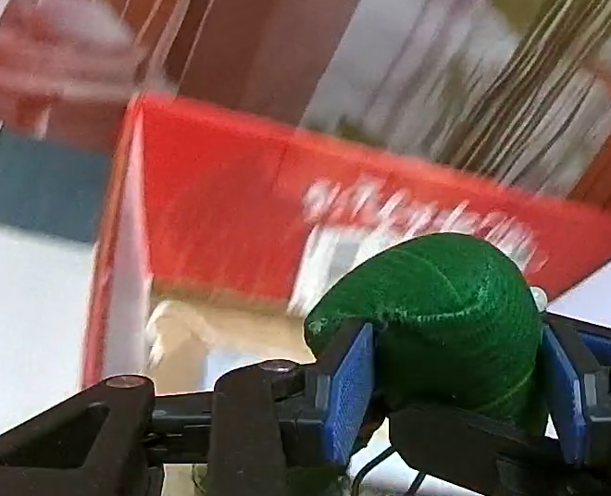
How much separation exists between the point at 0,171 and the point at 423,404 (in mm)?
342

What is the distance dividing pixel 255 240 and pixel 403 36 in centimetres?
27.2

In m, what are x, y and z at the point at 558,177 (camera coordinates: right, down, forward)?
(0.249, -0.068, 0.649)

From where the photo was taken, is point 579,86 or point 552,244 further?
point 579,86

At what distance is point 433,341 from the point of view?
13.7cm

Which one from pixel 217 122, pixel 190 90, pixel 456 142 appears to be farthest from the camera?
pixel 456 142

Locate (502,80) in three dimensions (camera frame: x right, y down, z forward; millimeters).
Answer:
(169, -145, 572)

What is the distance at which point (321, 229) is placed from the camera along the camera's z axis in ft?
1.14

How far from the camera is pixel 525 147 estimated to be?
0.62 metres

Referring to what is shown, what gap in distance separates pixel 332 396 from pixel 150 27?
0.47 meters

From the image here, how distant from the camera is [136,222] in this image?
12.35 inches

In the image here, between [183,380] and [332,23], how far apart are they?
318 millimetres

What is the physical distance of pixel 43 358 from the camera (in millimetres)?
326

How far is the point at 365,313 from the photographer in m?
0.14

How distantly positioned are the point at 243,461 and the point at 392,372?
0.07 metres

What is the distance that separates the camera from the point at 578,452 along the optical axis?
0.320 ft

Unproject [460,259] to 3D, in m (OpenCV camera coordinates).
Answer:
(0.033, 0.003, 0.145)

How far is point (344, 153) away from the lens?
317mm

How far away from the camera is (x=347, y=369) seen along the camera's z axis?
119mm

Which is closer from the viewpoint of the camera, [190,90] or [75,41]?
[75,41]

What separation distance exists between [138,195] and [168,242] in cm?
3.9

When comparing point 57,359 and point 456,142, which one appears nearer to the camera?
point 57,359

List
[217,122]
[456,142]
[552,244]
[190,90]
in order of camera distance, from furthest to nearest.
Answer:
[456,142] > [190,90] > [552,244] > [217,122]
